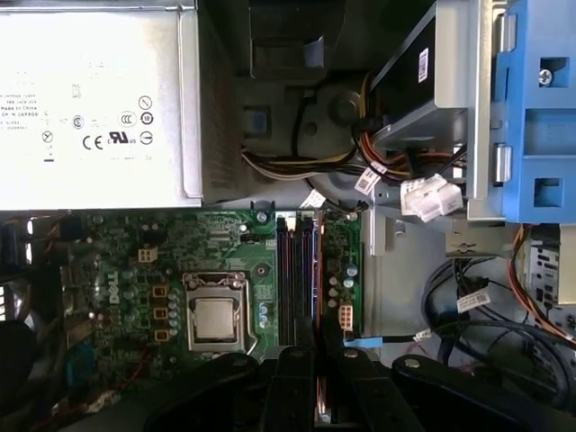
the spot at column 532, row 90 range from camera:
127 millimetres.
the square metal chip socket at column 217, row 316 camera distance:
287 millimetres.
camera-to-green board at column 117, row 270 distance:
289 millimetres.
measured distance the silver power box at column 90, row 108 to the square metal chip socket at column 217, row 316:
193 millimetres.
nearer to lens (the silver power box at column 90, row 108 / the black slot strips at column 285, row 280):
The silver power box.
the blue plastic bracket at column 540, row 108 depth:
127 millimetres.
greater camera distance (the spot at column 304, row 373, the spot at column 338, row 165):
The spot at column 338, row 165.
line length the spot at column 338, row 165 to the black slot strips at column 285, row 280:
101 millimetres.
